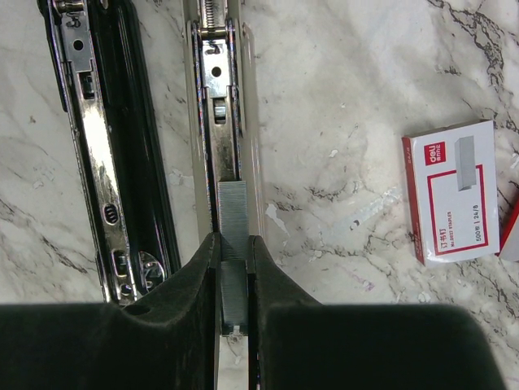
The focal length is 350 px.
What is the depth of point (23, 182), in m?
0.185
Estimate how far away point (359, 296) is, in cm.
19.9
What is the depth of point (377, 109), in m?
0.173
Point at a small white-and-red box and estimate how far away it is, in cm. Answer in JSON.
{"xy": [451, 152], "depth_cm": 16.7}
